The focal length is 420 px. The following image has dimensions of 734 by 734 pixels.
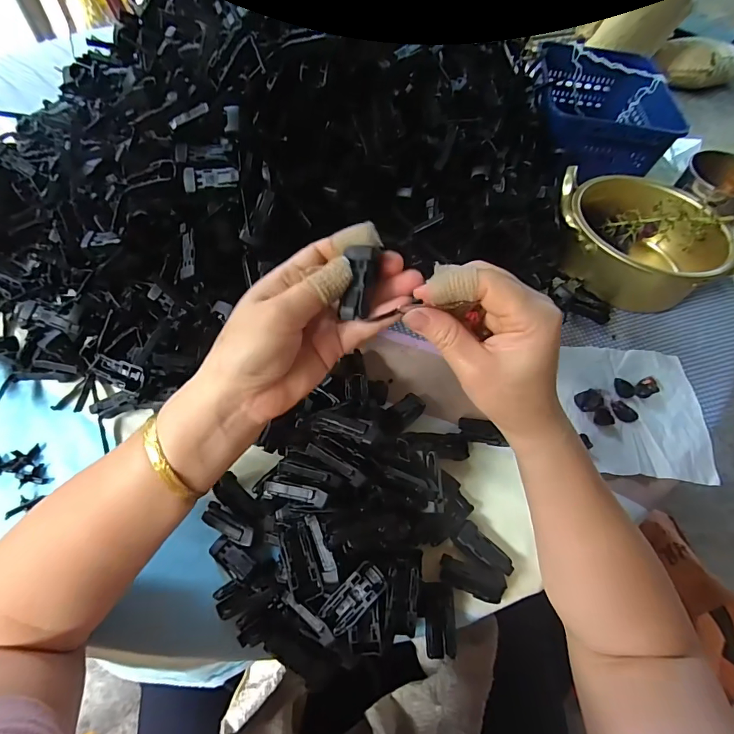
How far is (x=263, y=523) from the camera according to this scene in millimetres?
325

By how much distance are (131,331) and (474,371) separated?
0.882ft

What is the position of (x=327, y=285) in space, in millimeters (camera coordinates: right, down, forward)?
(-22, -45, 231)

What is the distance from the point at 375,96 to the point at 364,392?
0.253m

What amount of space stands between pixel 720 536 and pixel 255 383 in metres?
1.410

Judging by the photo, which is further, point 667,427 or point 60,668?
point 667,427

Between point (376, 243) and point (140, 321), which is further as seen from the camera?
point (140, 321)

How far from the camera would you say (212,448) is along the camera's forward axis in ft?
0.769

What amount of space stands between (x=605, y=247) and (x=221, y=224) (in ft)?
1.262

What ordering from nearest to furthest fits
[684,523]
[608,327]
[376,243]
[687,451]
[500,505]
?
1. [376,243]
2. [500,505]
3. [687,451]
4. [608,327]
5. [684,523]

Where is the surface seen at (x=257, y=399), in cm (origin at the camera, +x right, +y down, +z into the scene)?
(-6.0, 1.8, 22.8)

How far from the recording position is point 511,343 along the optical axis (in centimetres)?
22.4

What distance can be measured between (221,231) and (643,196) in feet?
1.550

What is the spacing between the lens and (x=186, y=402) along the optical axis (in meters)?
0.229

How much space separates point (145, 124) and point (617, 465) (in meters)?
0.490

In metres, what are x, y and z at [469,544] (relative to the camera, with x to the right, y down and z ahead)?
(0.079, 0.136, 0.319)

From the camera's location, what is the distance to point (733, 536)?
3.574 ft

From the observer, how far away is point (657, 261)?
1.790 ft

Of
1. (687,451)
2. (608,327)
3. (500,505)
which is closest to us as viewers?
(500,505)

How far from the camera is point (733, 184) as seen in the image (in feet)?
1.722

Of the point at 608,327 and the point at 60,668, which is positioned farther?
the point at 608,327

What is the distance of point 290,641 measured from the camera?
0.910ft

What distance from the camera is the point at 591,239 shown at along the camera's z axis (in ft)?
1.468
